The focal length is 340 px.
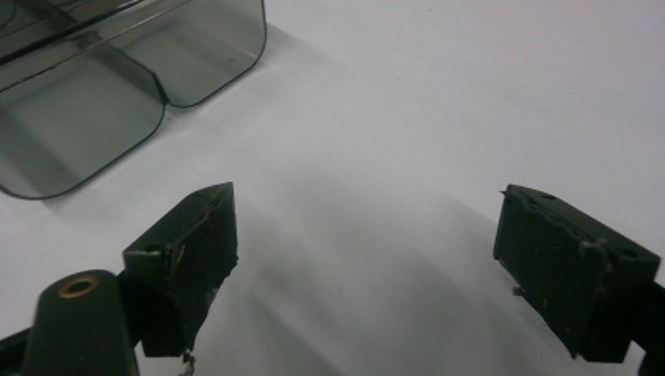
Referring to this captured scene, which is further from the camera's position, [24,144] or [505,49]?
[505,49]

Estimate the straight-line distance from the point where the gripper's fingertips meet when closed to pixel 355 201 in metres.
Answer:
0.021

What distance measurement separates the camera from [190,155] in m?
0.142

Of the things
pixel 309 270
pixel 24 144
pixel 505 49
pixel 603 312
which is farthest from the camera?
pixel 505 49

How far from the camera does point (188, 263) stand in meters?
0.068

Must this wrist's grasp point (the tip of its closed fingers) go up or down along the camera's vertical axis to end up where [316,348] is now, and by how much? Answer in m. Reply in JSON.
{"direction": "down", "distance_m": 0.043}

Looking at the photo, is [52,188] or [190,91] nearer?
[52,188]

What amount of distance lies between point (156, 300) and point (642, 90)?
243 millimetres

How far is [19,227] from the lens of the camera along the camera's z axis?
0.120 m

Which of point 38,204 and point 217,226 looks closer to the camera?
point 217,226

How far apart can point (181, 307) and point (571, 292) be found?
0.078 meters

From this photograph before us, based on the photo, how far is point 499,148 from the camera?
0.503 feet

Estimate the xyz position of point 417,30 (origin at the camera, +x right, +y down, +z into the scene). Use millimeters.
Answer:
(51, -94, 202)

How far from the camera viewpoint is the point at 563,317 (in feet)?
0.233

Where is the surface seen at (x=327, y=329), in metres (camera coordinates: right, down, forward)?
(-0.002, 0.045, 0.107)

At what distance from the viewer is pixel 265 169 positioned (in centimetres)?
14.0

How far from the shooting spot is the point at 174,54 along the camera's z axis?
174 millimetres

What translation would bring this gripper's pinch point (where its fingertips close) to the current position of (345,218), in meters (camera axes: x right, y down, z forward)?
(-0.004, 0.005, 0.017)

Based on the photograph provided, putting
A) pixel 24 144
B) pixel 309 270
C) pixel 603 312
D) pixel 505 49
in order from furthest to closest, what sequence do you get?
pixel 505 49
pixel 24 144
pixel 309 270
pixel 603 312

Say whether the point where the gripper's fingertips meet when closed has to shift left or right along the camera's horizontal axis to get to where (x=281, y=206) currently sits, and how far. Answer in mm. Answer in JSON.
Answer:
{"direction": "left", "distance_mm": 28}

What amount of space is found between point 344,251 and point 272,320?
0.033 meters

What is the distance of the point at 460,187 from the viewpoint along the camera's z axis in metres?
0.140

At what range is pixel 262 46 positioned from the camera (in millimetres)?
180

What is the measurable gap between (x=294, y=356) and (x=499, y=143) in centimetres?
12.5

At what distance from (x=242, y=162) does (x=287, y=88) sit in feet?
0.161

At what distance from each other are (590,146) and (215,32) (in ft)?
0.643

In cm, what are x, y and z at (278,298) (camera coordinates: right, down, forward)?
(-1.8, 3.6, 11.2)
